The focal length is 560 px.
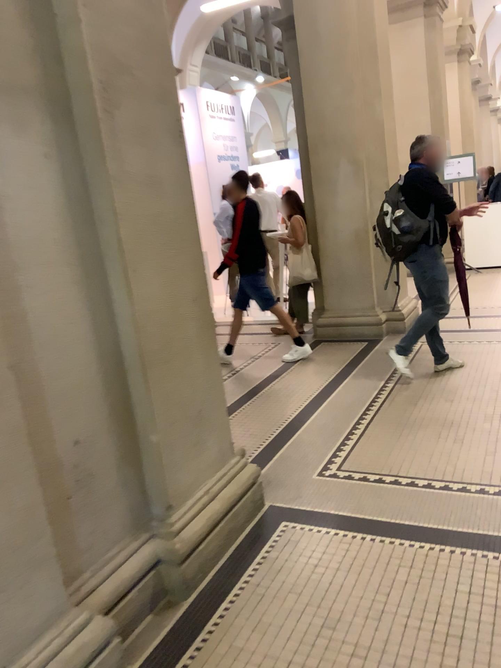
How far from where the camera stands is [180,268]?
2332 millimetres

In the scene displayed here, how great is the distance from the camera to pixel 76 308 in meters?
1.92

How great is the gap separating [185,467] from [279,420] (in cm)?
151

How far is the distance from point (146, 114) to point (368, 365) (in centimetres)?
318

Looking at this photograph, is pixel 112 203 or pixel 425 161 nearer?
pixel 112 203

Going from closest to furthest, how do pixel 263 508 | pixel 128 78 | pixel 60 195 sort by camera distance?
pixel 60 195 → pixel 128 78 → pixel 263 508

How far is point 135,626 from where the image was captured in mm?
2014

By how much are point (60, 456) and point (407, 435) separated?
215 cm

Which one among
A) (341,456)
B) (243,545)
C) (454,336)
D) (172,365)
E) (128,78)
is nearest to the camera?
(128,78)

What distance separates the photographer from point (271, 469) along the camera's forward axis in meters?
3.11

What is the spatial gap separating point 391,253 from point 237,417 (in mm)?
1642

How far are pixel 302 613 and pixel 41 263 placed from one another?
4.94 ft

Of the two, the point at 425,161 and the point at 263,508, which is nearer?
the point at 263,508

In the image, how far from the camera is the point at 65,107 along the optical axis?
1.90 m

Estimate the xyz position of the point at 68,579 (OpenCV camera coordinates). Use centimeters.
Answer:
(-61, 82, 184)

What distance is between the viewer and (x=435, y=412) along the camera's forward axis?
358 cm

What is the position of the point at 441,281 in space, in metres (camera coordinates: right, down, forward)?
(1.41, -0.37, 4.14)

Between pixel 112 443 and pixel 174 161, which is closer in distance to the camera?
pixel 112 443

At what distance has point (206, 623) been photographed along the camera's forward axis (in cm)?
200

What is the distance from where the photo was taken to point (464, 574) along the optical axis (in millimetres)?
2084

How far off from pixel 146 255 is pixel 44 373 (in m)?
0.60

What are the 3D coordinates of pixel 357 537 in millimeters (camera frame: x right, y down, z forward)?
(456, 883, 2395)

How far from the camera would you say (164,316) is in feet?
7.31
